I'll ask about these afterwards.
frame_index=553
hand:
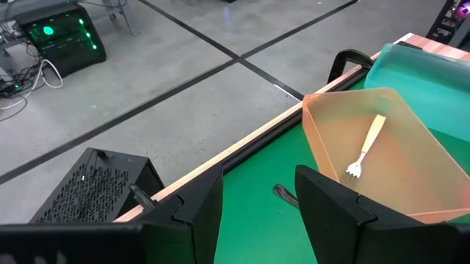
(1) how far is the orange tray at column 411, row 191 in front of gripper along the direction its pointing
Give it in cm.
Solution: Approx. 24.1 cm.
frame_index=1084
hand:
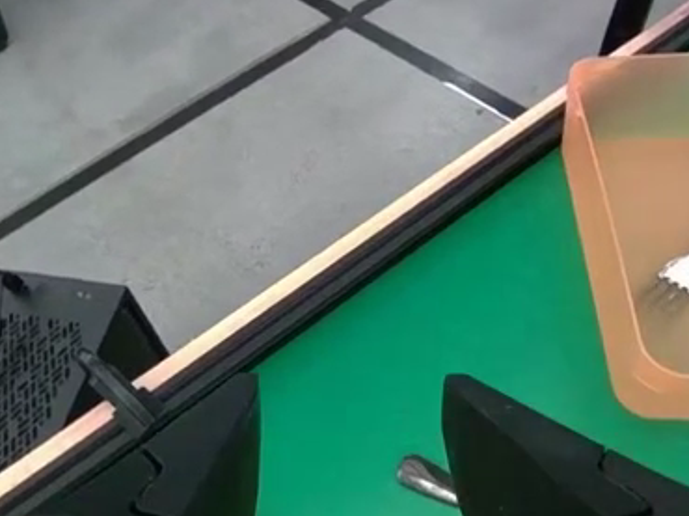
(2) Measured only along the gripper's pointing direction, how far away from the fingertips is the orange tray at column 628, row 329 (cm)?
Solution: Approx. 19.9 cm.
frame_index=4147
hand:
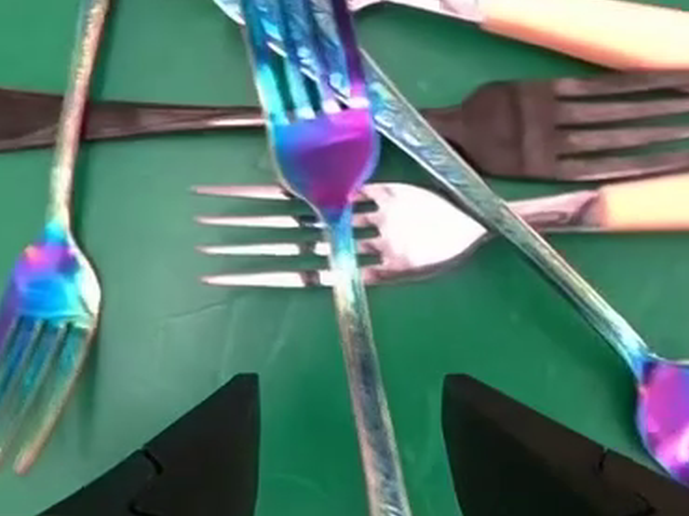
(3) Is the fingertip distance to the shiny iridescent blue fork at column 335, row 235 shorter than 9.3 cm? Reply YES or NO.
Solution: YES.
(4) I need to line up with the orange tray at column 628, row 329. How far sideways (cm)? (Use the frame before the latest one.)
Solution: Right by 16.6 cm.
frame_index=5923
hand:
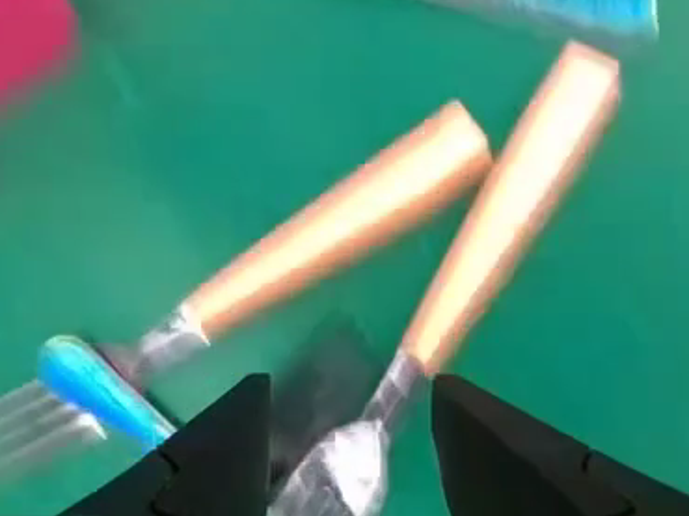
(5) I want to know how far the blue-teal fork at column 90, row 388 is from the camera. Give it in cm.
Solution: Approx. 21.0 cm.
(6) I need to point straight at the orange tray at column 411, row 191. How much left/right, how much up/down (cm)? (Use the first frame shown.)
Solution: Right by 27.9 cm and down by 16.9 cm.
